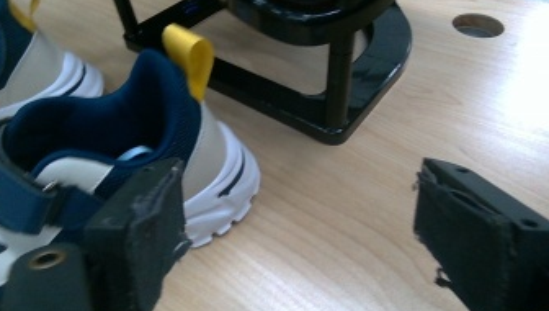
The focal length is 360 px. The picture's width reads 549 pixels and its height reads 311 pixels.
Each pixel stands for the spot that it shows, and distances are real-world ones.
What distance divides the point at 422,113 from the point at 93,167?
0.801 feet

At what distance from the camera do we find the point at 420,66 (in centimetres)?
33.1

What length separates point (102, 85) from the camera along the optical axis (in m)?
0.303

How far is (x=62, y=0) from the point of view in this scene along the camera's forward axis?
0.465 metres

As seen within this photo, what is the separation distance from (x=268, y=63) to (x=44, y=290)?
314 mm

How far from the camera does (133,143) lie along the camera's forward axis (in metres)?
0.210

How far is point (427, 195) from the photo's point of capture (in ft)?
0.301

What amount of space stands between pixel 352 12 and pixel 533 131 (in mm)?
181

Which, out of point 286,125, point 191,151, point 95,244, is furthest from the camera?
point 286,125

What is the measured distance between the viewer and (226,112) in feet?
0.995

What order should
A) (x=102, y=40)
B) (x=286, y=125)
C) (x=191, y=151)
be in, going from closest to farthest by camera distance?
(x=191, y=151) → (x=286, y=125) → (x=102, y=40)

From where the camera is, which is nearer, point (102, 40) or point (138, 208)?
point (138, 208)

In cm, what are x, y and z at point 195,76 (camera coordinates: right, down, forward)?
(-4.1, -4.1, 18.4)

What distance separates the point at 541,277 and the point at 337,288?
0.471ft

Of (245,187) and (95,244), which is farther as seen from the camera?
(245,187)

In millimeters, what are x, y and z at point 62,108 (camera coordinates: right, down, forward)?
(-111, -24, 184)

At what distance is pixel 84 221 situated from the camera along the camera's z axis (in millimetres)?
160

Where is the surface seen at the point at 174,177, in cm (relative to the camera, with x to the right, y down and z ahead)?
(-2.6, 0.6, 9.0)

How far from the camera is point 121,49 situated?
377 millimetres

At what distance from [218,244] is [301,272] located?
0.054 m

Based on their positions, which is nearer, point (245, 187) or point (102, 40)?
point (245, 187)

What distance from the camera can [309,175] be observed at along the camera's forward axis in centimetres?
25.4

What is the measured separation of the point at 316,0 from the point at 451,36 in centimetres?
22.3
